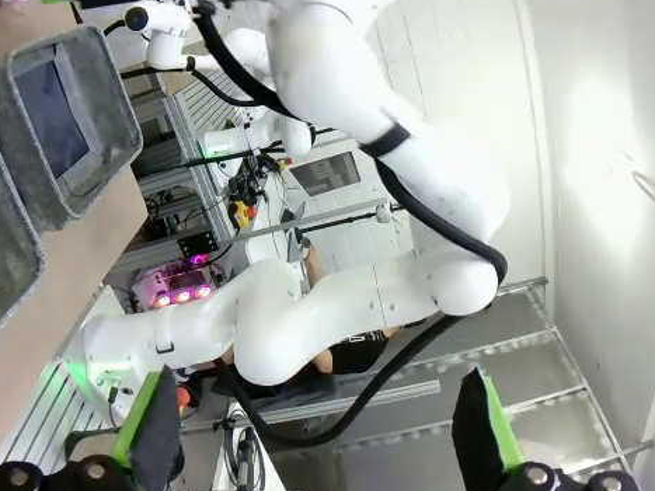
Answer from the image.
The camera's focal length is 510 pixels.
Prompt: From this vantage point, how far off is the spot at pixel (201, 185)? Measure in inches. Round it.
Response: 73 in

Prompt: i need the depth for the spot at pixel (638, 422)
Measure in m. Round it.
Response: 2.58 m

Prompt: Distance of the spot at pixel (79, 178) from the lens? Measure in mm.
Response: 696 mm

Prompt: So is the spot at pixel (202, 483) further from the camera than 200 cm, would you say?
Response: No

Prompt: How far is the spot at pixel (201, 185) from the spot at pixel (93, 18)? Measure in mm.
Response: 735 mm

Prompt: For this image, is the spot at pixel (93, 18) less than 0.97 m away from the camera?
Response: No

